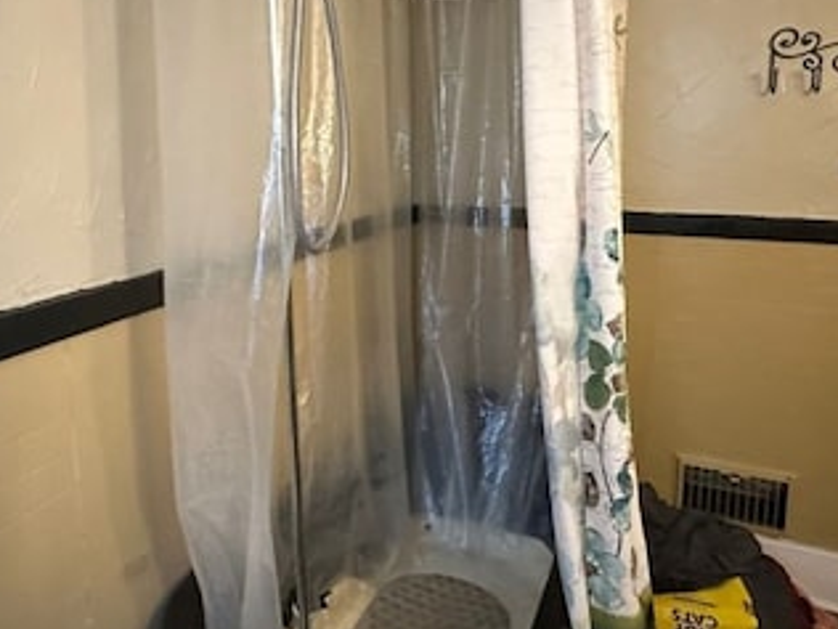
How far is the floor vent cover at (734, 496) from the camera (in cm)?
186.5
